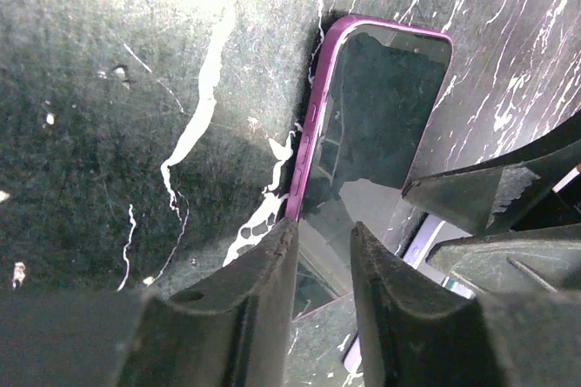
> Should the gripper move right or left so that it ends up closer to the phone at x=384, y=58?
right
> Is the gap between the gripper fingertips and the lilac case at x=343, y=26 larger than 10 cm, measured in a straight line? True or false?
false
